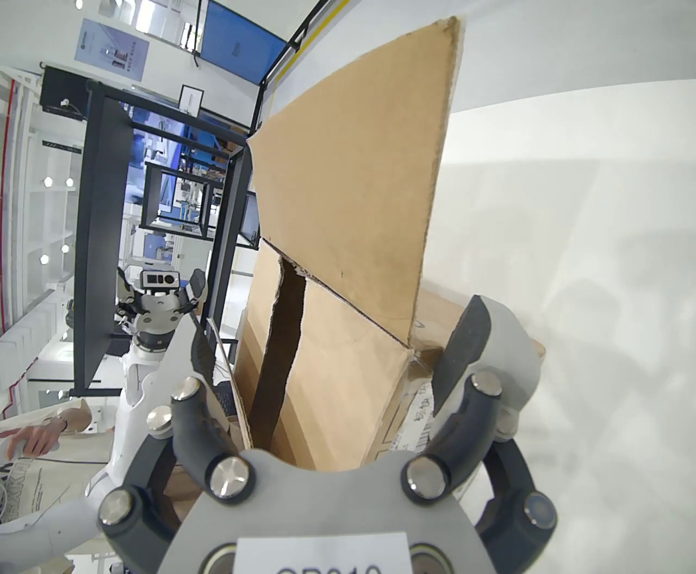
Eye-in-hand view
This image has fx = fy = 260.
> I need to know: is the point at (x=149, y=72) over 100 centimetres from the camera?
yes
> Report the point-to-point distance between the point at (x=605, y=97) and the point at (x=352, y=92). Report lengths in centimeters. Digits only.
21
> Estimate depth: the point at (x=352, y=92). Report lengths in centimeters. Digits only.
12
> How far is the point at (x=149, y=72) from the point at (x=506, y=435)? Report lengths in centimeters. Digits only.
367
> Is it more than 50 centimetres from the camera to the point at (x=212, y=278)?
yes
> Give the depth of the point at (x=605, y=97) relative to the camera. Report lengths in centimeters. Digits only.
18
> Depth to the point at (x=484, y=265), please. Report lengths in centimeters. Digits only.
26
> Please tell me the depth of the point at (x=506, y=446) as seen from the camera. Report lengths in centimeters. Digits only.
8
